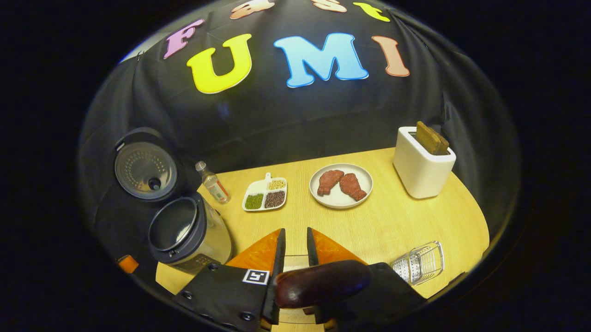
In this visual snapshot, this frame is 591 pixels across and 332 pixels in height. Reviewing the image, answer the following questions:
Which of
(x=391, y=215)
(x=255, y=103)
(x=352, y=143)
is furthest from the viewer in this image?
(x=352, y=143)

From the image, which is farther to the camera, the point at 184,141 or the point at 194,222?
the point at 184,141

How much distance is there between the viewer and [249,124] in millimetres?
593

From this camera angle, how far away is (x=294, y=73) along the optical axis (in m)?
0.481

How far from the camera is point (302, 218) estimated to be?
0.402 m

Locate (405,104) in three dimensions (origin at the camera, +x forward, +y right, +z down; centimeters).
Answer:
(56.4, 57.9, -39.0)

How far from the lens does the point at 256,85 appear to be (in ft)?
1.640

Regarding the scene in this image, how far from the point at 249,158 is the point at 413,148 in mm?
666

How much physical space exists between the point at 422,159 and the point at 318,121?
17.74 inches

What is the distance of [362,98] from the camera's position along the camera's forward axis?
550 mm

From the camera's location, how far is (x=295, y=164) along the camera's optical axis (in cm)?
65.1

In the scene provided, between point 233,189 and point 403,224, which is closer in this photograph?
point 403,224

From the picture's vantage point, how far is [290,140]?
0.653 m

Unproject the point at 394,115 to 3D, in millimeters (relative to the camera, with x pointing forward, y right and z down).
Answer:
(598, 501, -316)

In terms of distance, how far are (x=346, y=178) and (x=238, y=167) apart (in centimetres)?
51.6

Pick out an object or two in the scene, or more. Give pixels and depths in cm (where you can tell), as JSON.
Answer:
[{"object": "rice cooker", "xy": [189, 235], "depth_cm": 21.6}, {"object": "white toaster", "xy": [422, 168], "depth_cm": 27.7}, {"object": "clear ribbed chopstick holder", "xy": [418, 263]}, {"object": "plate", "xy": [336, 198], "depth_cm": 42.8}, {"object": "small bottle", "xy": [212, 182], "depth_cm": 45.7}]

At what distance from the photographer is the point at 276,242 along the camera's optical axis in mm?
110
